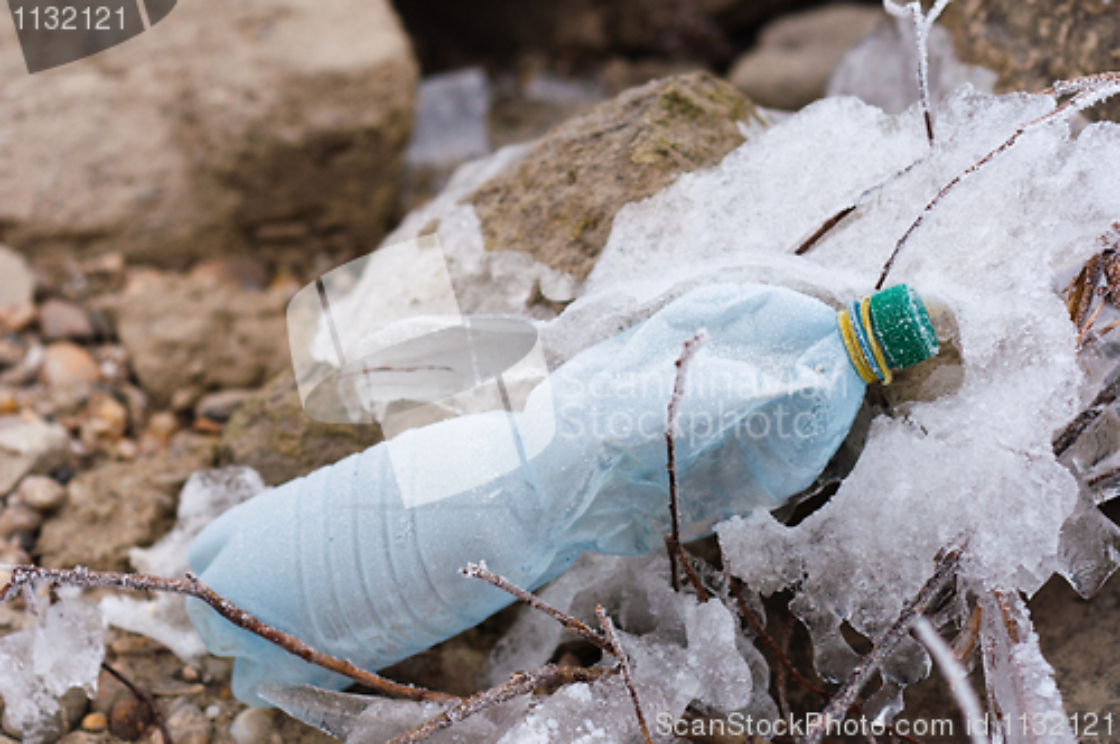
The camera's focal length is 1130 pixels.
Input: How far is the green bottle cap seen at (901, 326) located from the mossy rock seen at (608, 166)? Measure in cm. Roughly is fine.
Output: 17cm
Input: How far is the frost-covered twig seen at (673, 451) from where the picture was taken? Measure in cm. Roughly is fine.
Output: 39cm
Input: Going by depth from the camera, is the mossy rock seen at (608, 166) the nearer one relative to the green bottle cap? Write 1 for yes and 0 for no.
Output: 0
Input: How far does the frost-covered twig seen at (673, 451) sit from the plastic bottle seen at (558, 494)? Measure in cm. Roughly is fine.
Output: 6cm
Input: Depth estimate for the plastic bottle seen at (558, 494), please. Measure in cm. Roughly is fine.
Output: 43cm
